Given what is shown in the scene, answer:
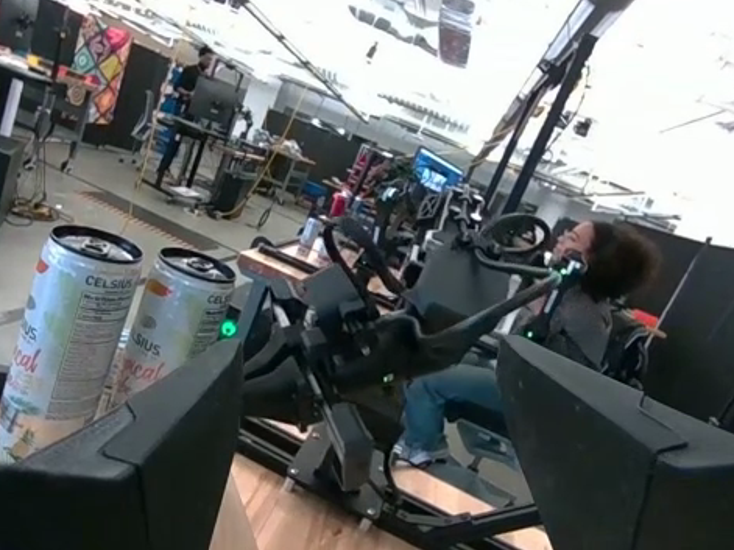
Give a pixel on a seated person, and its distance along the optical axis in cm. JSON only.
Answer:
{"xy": [554, 329], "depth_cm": 194.6}

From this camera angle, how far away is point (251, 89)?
17.313ft

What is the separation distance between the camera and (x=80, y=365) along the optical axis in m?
0.285

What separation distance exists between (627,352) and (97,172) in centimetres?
539.1

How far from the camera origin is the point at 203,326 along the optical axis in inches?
13.00

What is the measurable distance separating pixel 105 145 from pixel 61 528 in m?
6.463

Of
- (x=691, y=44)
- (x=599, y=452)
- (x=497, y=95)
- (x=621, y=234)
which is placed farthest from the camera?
(x=497, y=95)

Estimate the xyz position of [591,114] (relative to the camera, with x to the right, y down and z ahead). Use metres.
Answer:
(1.995, -1.436, 4.692)

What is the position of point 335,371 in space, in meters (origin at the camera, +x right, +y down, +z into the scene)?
(-0.024, 0.071, 0.371)

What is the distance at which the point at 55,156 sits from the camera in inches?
199.77

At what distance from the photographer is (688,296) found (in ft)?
12.181

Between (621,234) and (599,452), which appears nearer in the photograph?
(599,452)

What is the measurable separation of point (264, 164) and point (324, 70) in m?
1.149

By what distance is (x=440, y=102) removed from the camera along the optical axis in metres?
5.138

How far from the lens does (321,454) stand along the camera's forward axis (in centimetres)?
68.8

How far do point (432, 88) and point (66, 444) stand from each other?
5439 millimetres

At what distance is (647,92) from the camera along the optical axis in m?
4.414

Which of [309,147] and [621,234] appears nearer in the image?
[621,234]
